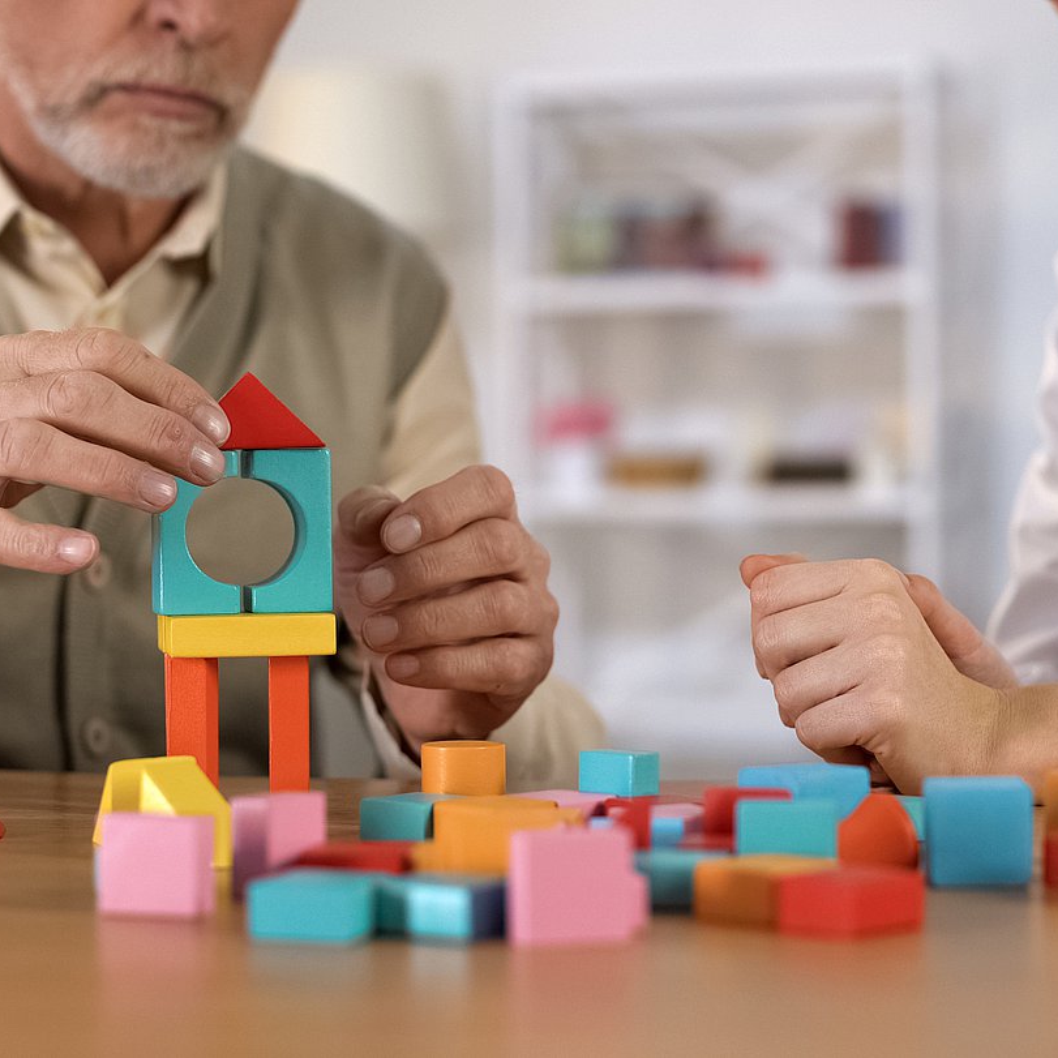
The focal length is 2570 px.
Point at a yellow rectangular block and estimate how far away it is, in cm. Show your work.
Pixel: (248, 635)
Edges: (159, 635), (334, 634)
Span in the image = √((334 − 159)² + (635 − 634)²) = 175 px
Physical span ≈ 6.7 cm
Depth = focal length × physical span / span in the image = 2570 × 6.7 / 175 = 98.4 cm
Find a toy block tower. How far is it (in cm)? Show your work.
Pixel: (253, 608)
Edges: (215, 780), (272, 393)
Span in the image = √((272 − 215)² + (780 − 393)²) = 391 px
Physical span ≈ 15.1 cm
Depth = focal length × physical span / span in the image = 2570 × 15.1 / 391 = 99.3 cm
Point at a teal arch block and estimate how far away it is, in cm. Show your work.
Pixel: (180, 564)
Edges: (185, 615), (223, 453)
Span in the image = √((223 − 185)² + (615 − 453)²) = 166 px
Physical span ≈ 6.3 cm
Depth = focal length × physical span / span in the image = 2570 × 6.3 / 166 = 97.5 cm
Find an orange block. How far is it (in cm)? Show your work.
Pixel: (483, 832)
Edges: (412, 856), (578, 813)
Span in the image = √((578 − 412)² + (856 − 813)²) = 171 px
Physical span ≈ 5.5 cm
Depth = focal length × physical span / span in the image = 2570 × 5.5 / 171 = 82.7 cm
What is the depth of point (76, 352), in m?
0.997
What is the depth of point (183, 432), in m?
0.968
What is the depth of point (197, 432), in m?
0.972
